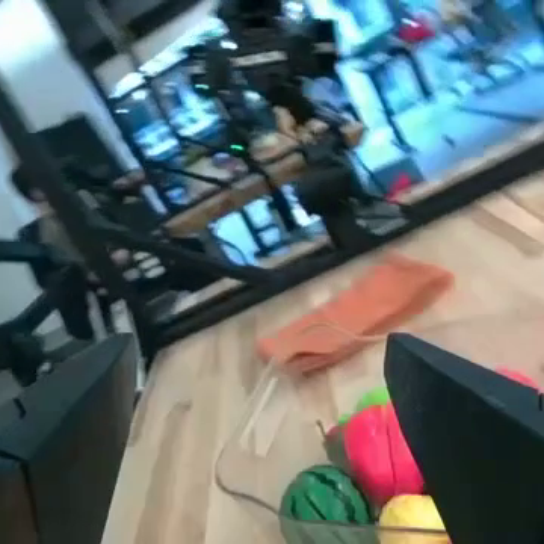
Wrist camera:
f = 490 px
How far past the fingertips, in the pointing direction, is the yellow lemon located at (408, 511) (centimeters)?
~11.7 cm
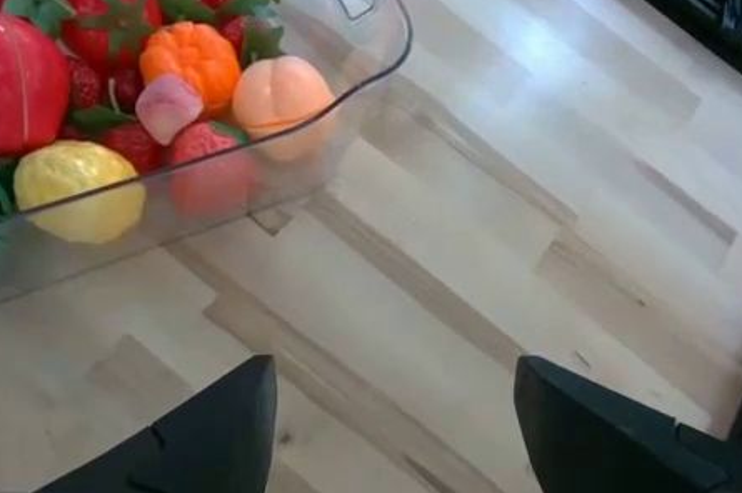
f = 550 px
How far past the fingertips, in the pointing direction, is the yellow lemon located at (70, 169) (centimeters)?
~14.3 cm
